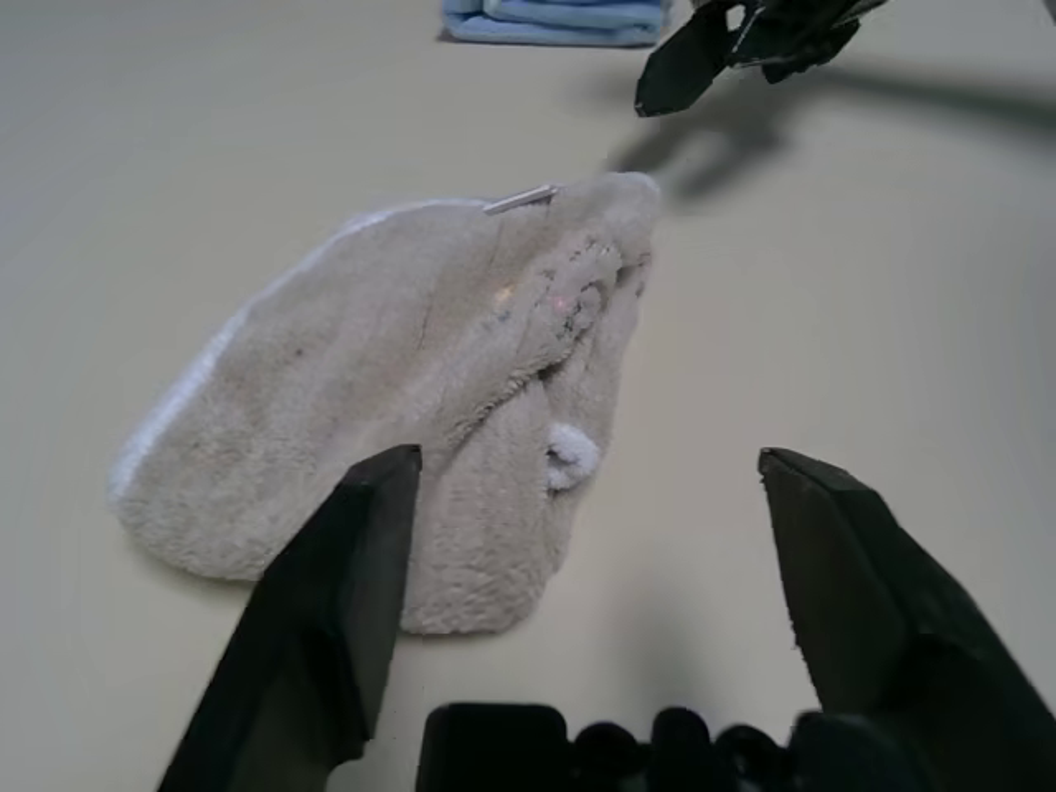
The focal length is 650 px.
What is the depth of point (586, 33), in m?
0.465
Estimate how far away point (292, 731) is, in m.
0.071
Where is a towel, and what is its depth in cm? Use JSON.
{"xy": [624, 23], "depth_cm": 45.3}
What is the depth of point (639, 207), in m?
0.240
